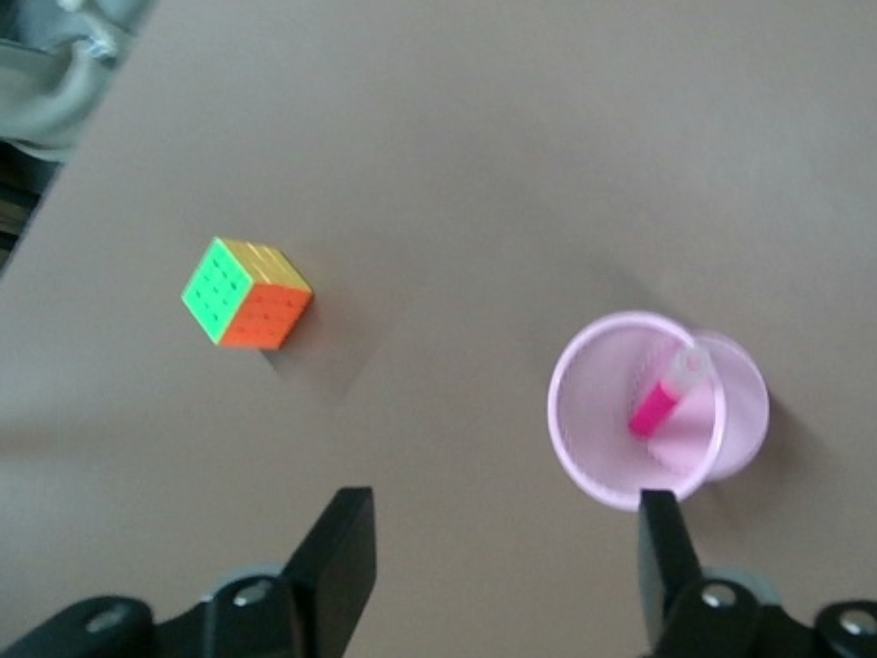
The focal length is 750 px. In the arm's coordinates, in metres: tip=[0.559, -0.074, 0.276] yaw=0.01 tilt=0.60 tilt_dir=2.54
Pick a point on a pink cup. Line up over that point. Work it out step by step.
Pink cup: pixel (608, 370)
Going straight down, the gripper lands at: (789, 493)
Gap right in the image ≈ -0.079 m
Gap up in the image ≈ 0.068 m
Image right, in the arm's axes = (cos(yaw), sin(yaw)) = (cos(0.01), sin(0.01)) = (1.000, 0.010)
Image up, in the arm's axes = (-sin(yaw), cos(yaw)) = (-0.010, 1.000)
Move = gap right × image right + gap up × image up = -0.079 × (1.000, 0.010) + 0.068 × (-0.010, 1.000) = (-0.080, 0.067) m
New position = tip + move = (0.559, -0.074) + (-0.080, 0.067) = (0.479, -0.007) m
Length of the move = √((-0.080)² + 0.067²) = 0.104 m
Already lined up (within 0.02 m)? 0.104 ≥ 0.02, so no
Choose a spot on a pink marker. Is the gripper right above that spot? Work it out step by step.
Pink marker: pixel (689, 366)
Going straight down, the gripper lands at: (789, 493)
Gap right in the image ≈ -0.013 m
Gap up in the image ≈ 0.059 m
Image right, in the arm's axes = (cos(yaw), sin(yaw)) = (cos(0.01), sin(0.01)) = (1.000, 0.010)
Image up, in the arm's axes = (-sin(yaw), cos(yaw)) = (-0.010, 1.000)
Move = gap right × image right + gap up × image up = -0.013 × (1.000, 0.010) + 0.059 × (-0.010, 1.000) = (-0.014, 0.059) m
New position = tip + move = (0.559, -0.074) + (-0.014, 0.059) = (0.545, -0.015) m
Length of the move = √((-0.014)² + 0.059²) = 0.061 m
Lined up (within 0.02 m)? 0.061 ≥ 0.02, so no
